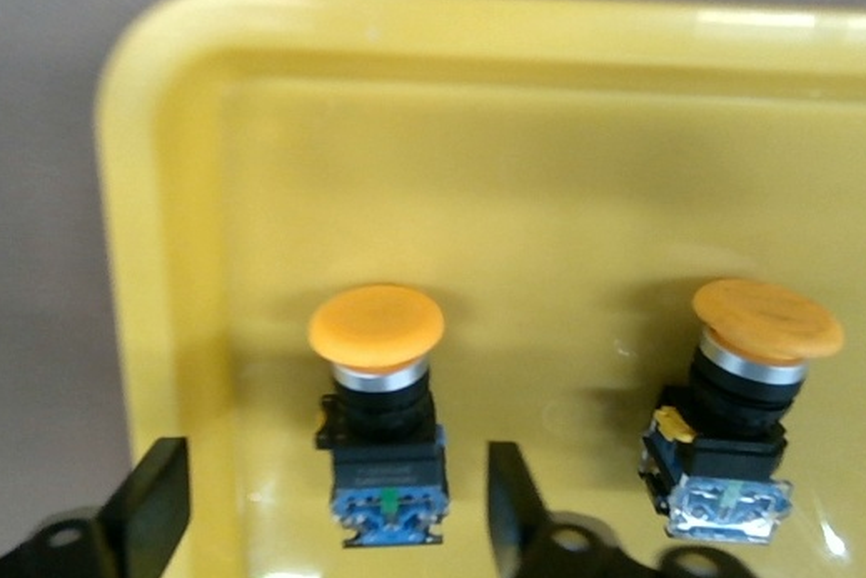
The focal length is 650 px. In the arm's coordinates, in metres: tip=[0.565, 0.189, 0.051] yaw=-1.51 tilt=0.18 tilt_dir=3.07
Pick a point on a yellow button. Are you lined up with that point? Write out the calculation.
Yellow button: at (372, 329)
Spot straight below the gripper: (350, 413)
Error right in the picture: about 0.008 m
Error up in the picture: about 0.026 m
Picture right, in the arm's axes = (cos(yaw), sin(yaw)) = (cos(-1.51), sin(-1.51)) = (0.061, -0.998)
Picture up, in the arm's axes = (-sin(yaw), cos(yaw)) = (0.998, 0.061)
Move = error right * picture right + error up * picture up = 0.008 * (0.061, -0.998) + 0.026 * (0.998, 0.061) = (0.026, -0.006) m
New position = tip + move = (0.565, 0.189) + (0.026, -0.006) = (0.591, 0.183) m
Length of the move = sqrt(0.026^2 + (-0.006)^2) = 0.027 m
Lined up (within 0.02 m)? 0.027 >= 0.02, so no
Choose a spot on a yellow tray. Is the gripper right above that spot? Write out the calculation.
Yellow tray: at (554, 164)
Spot straight below the gripper: (350, 413)
Error right in the picture: about 0.061 m
Error up in the picture: about 0.068 m
Picture right, in the arm's axes = (cos(yaw), sin(yaw)) = (cos(-1.51), sin(-1.51)) = (0.061, -0.998)
Picture up, in the arm's axes = (-sin(yaw), cos(yaw)) = (0.998, 0.061)
Move = error right * picture right + error up * picture up = 0.061 * (0.061, -0.998) + 0.068 * (0.998, 0.061) = (0.072, -0.057) m
New position = tip + move = (0.565, 0.189) + (0.072, -0.057) = (0.637, 0.132) m
Length of the move = sqrt(0.072^2 + (-0.057)^2) = 0.092 m
Lined up (within 0.02 m)? 0.092 >= 0.02, so no
